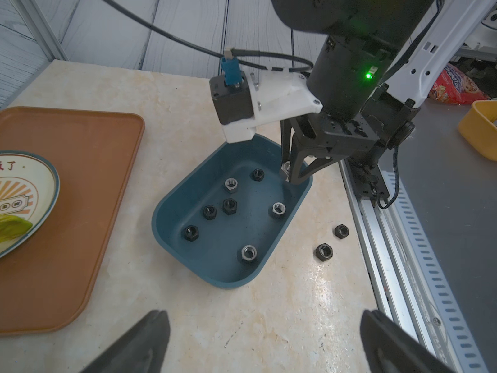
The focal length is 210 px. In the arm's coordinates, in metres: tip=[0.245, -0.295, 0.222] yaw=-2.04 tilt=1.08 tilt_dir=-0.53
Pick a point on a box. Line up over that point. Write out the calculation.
Box: at (211, 255)
Where the gripper would land: (242, 340)
Gap right in the image ≈ -0.050 m
Gap up in the image ≈ 0.101 m
Image right, in the arm's axes = (cos(yaw), sin(yaw)) = (cos(-2.04), sin(-2.04)) = (-0.452, -0.892)
Image up, in the arm's axes = (-sin(yaw), cos(yaw)) = (0.892, -0.452)
Move = gap right × image right + gap up × image up = -0.050 × (-0.452, -0.892) + 0.101 × (0.892, -0.452) = (0.113, -0.001) m
Target = tip + move = (0.245, -0.295) + (0.113, -0.001) = (0.358, -0.296) m
Distance to move = √(0.113² + (-0.001)²) = 0.113 m
Lined up before the move (within 0.02 m)? 0.113 ≥ 0.02, so no
